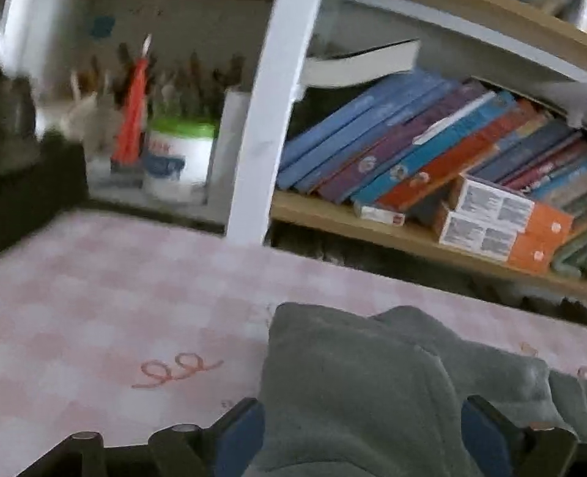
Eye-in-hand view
> Locate a white-framed bookshelf with one point.
(x=278, y=75)
> Find the pink checked table cover. Give the pixel, then the depth in cm.
(x=58, y=338), 26 centimeters
